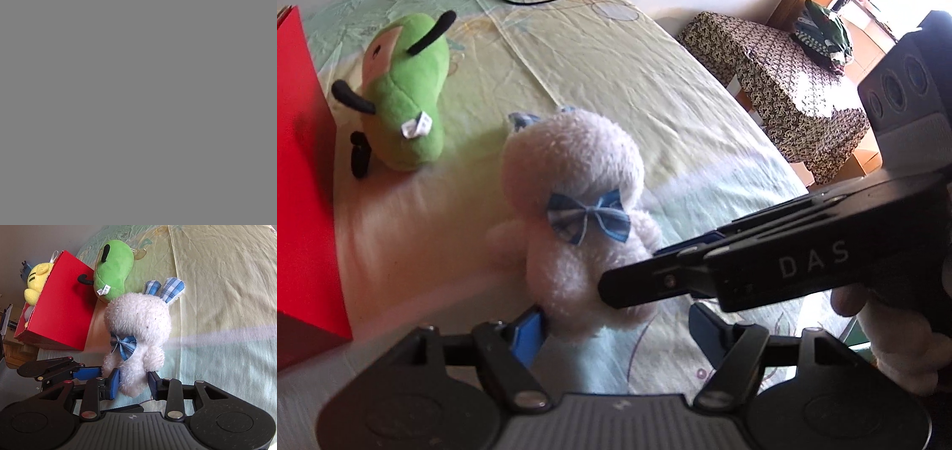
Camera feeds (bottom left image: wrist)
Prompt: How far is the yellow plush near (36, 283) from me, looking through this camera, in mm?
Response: 222 millimeters

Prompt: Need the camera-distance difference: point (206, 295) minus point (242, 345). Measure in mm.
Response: 43 millimeters

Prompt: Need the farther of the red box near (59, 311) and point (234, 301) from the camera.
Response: The red box near (59, 311)

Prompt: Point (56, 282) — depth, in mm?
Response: 238 millimeters

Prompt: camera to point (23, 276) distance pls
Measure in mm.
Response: 833 millimeters

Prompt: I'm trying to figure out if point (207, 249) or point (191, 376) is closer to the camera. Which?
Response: Point (191, 376)

